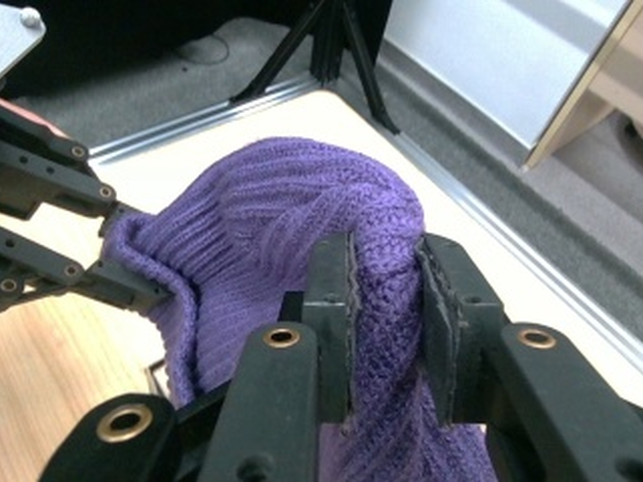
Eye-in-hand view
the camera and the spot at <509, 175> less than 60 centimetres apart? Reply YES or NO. NO.
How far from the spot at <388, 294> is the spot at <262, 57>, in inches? 66 inches.
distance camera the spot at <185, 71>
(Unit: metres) 1.52 metres.
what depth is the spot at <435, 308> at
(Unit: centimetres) 9 centimetres.
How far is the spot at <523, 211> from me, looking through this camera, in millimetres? 1304 millimetres.
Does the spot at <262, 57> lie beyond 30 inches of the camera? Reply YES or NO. YES.
